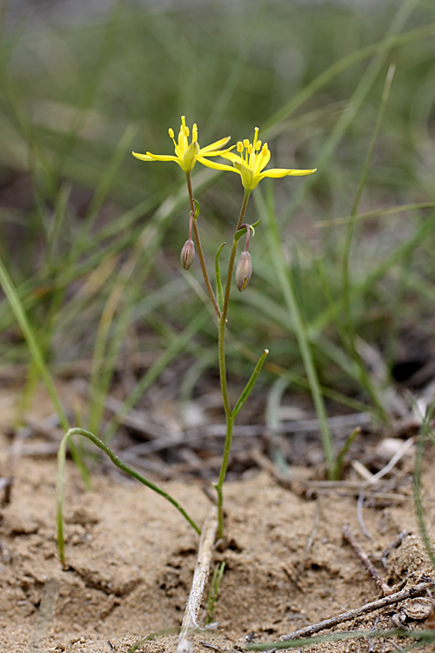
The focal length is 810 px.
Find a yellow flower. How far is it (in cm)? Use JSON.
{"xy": [252, 163], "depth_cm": 18.4}
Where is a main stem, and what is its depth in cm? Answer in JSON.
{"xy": [223, 379], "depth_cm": 19.7}
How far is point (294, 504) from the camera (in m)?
0.235
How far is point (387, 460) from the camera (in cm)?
24.6
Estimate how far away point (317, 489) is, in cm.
23.9
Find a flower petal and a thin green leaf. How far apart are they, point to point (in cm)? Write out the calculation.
Flower petal: pixel (286, 172), depth: about 17.6 cm
Thin green leaf: pixel (250, 385), depth: about 19.0 cm
Difference in the image plane: about 4.8 cm
Depth difference = 19.0 - 17.6 = 1.4 cm
Distance = sqrt(difference in the image plane^2 + depth difference^2) = sqrt(4.8^2 + 1.4^2) = 5.0 cm
